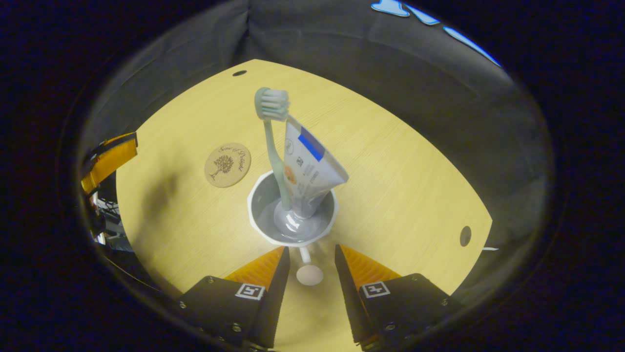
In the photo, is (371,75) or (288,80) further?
(288,80)

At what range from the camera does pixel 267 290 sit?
0.222ft

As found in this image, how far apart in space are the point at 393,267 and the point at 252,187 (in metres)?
0.28

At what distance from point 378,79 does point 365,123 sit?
0.19 metres

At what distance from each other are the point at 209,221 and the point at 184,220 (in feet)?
0.20

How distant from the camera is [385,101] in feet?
1.25

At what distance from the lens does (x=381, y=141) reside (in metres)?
0.30

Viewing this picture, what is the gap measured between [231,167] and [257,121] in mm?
133

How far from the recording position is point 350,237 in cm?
22.0

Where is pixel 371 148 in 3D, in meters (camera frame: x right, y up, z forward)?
(0.117, 0.072, 0.294)

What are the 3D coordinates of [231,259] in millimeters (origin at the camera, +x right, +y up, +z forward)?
(-127, -139, 188)

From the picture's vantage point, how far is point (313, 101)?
0.34m

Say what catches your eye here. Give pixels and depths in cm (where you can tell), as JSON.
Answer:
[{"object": "cup", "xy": [293, 230]}, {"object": "coaster", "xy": [227, 165], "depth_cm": 25.1}]

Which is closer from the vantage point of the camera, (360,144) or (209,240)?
(209,240)

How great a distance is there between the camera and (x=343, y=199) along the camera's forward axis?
246 millimetres

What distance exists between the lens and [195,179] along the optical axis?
9.34 inches

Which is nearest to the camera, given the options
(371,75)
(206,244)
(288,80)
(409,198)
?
(206,244)

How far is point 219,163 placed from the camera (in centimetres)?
25.2
